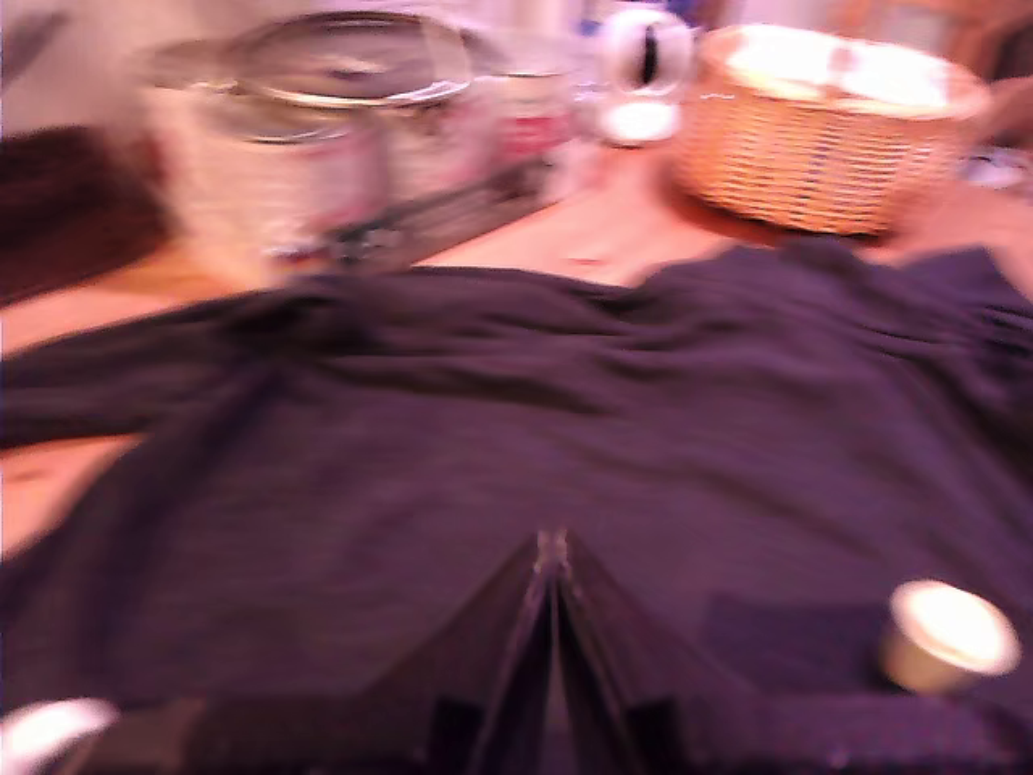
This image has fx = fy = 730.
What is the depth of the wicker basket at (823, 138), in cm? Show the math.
Real span ≈ 22.1 cm
Edge pixels: (681, 111), (960, 156)
Span in the image = sqrt((960 - 681)^2 + (156 - 111)^2) = 283 px
Distance from the camera = focal length * real span / span in the image = 730 * 22.1 / 283 = 57.0 cm
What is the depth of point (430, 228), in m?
0.548
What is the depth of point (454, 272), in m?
0.494
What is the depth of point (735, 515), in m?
0.382
